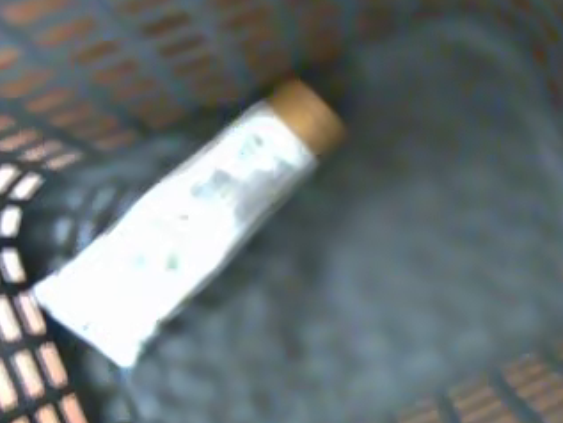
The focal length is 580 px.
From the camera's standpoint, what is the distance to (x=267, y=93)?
0.379 metres

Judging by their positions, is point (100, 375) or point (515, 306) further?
point (100, 375)

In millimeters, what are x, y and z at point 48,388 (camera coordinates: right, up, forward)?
(-133, -104, 359)

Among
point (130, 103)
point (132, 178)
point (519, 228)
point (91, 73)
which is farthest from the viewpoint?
point (132, 178)

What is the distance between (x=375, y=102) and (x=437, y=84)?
4.3 centimetres

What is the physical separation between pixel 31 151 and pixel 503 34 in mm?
292

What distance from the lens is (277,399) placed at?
1.223ft

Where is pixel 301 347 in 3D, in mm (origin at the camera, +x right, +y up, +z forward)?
(13, -88, 373)

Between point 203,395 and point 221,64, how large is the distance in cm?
20.5

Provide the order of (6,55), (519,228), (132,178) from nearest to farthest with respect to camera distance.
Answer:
(6,55) < (519,228) < (132,178)

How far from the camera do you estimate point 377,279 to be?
0.370 metres

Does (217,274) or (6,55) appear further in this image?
(217,274)

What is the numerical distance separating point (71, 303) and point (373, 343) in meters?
0.184

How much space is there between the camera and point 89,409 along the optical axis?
1.249ft

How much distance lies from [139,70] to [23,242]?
0.156 m

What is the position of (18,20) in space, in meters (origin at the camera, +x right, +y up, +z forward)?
(-0.095, 0.070, 0.239)

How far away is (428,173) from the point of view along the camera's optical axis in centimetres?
37.0

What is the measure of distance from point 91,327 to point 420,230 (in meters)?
0.210

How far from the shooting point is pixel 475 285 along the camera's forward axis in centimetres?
36.2

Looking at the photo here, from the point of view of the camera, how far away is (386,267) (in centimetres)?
36.9

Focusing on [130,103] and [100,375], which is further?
[100,375]

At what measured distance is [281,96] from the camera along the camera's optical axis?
36.3 cm

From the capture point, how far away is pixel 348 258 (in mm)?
372
